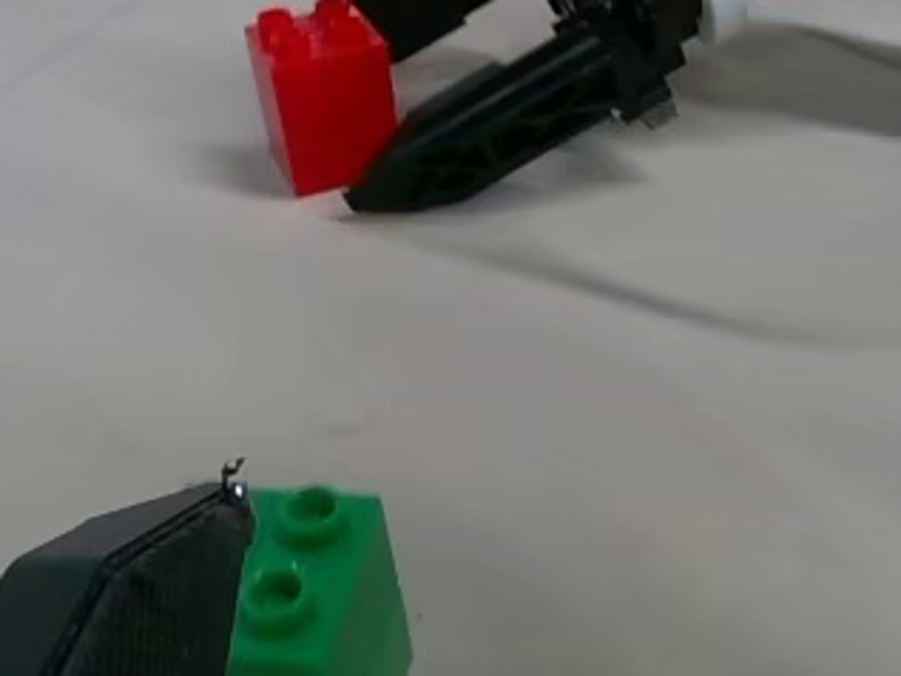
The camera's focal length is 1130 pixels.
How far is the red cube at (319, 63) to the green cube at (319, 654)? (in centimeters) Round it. roughly 18 centimeters
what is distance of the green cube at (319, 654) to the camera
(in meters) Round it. roughly 0.15 meters
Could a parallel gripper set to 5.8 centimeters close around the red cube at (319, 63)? yes
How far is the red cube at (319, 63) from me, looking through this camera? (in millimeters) roughly 276 millimeters
